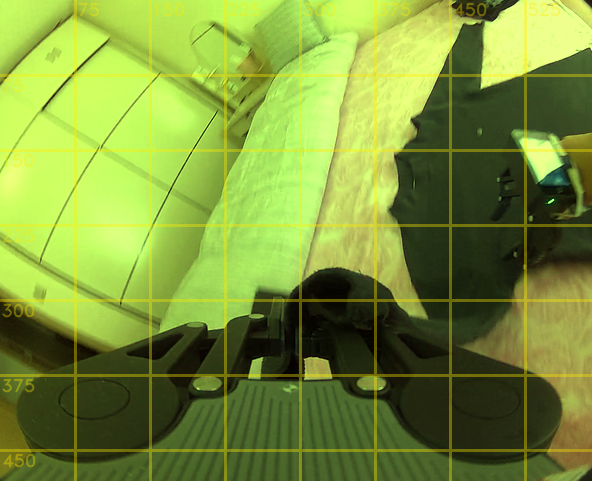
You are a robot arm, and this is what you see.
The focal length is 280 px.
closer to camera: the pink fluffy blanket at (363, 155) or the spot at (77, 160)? The pink fluffy blanket at (363, 155)
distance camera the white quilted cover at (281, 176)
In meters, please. Roughly 0.87 m
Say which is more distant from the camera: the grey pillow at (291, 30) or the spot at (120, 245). The spot at (120, 245)
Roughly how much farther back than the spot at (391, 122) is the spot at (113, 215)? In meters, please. Roughly 0.82 m
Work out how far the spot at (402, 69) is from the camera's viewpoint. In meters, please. Roughly 0.83 m
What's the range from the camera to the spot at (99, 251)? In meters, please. Roughly 1.51 m
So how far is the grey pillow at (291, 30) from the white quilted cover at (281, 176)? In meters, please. Roughly 0.90 m
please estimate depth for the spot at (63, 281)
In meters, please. Roughly 1.32 m
